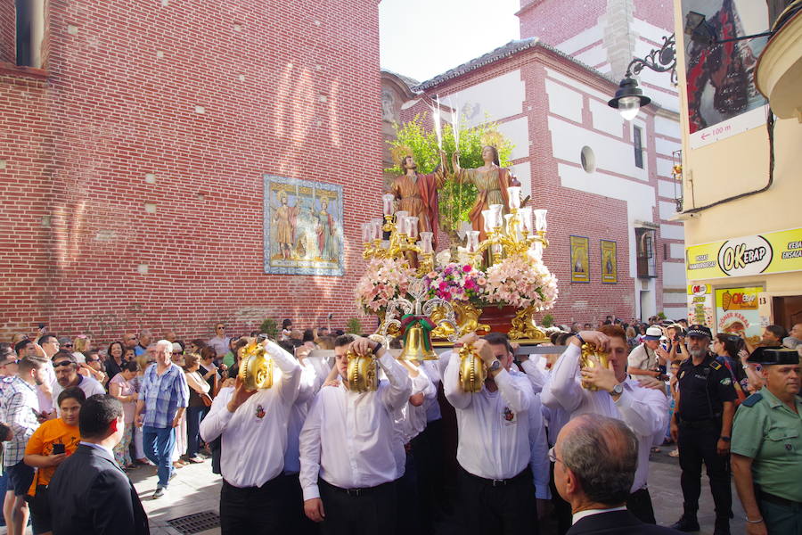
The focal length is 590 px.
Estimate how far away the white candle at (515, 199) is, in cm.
641.4
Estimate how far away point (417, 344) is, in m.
4.45
